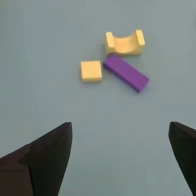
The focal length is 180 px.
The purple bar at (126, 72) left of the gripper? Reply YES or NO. NO.
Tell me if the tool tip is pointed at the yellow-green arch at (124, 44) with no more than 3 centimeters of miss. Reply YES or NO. NO.
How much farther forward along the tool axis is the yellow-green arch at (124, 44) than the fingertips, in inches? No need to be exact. 8 inches.
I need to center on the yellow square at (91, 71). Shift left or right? Left.
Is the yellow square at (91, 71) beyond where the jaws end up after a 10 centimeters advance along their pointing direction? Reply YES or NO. YES.
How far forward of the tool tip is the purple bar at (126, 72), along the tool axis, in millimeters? 178 millimeters.
